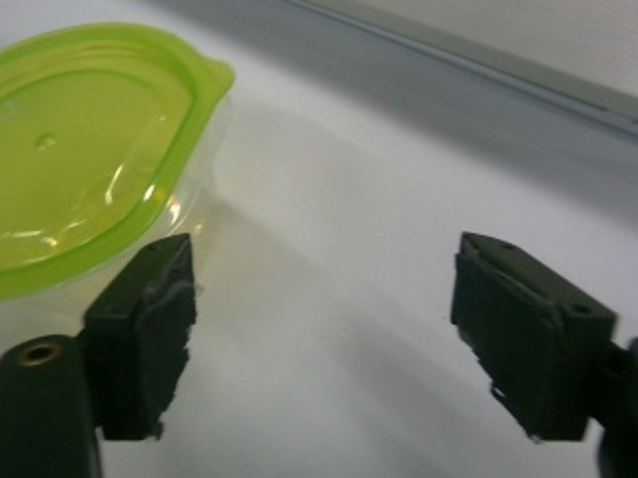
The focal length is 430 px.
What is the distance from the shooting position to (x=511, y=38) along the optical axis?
0.188 meters

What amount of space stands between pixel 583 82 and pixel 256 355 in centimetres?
16.1

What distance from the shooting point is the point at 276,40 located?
0.229 metres

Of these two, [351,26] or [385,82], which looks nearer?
[385,82]

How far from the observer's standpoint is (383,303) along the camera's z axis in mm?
152

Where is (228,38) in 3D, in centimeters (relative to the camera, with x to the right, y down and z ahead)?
(-5.0, -11.1, 23.6)

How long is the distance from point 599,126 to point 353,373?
0.138 m

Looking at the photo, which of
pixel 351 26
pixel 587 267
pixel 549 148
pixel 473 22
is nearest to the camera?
pixel 587 267

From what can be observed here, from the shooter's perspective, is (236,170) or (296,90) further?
(296,90)

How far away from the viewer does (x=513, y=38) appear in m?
0.188

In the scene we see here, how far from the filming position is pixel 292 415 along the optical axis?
13.7cm

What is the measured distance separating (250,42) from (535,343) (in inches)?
8.39

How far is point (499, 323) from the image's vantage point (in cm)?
8.4

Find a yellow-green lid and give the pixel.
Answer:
(46,158)

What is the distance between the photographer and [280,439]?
13.4cm

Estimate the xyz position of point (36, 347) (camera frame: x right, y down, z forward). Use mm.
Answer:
(-43, 17, 63)

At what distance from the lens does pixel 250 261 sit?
166 millimetres

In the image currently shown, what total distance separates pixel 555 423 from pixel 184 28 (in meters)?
0.259
